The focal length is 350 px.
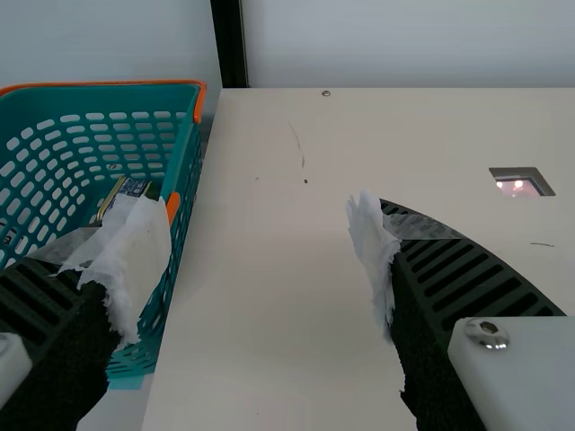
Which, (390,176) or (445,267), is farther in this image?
(390,176)

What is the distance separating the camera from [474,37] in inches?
22.26

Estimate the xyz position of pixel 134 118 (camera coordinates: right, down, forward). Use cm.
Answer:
(-23.4, -13.9, 53.2)

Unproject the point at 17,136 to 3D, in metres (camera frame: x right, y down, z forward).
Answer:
(-0.363, -0.099, 0.466)

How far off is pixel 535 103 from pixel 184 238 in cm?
56.5

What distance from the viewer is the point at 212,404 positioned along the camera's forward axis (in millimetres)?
261

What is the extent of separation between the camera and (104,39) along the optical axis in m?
0.560

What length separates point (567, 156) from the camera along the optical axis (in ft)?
1.519

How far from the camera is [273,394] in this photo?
0.266 metres

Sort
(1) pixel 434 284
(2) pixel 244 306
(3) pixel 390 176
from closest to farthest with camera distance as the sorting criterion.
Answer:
(1) pixel 434 284, (2) pixel 244 306, (3) pixel 390 176

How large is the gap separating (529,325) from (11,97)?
23.52 inches

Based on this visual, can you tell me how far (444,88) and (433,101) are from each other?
51 mm

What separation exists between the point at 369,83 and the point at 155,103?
14.29 inches

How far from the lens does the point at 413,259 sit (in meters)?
0.093

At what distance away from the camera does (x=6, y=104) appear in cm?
45.5

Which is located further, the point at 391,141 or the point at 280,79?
the point at 280,79

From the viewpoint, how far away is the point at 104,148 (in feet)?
1.842

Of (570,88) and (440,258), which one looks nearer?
(440,258)

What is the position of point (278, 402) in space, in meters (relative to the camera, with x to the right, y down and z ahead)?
(-0.006, 0.146, 0.262)

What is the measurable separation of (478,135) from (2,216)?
63.3cm

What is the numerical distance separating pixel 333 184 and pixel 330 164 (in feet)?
0.117

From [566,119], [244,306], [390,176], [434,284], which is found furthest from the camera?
[566,119]

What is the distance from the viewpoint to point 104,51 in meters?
0.573
